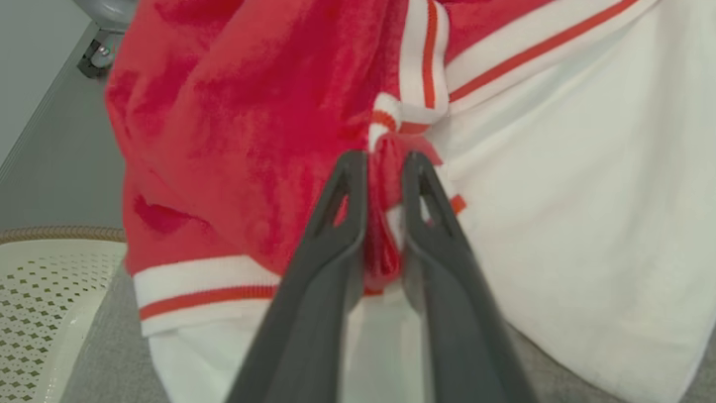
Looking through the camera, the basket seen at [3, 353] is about 52.9 centimeters away.
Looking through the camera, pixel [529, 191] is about 14.1 centimeters away.
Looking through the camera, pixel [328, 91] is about 13.9 centimeters away.
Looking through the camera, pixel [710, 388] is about 11.6 centimeters away.
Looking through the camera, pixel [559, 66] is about 14.5 centimeters away.
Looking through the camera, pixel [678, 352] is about 11.7 centimeters away.
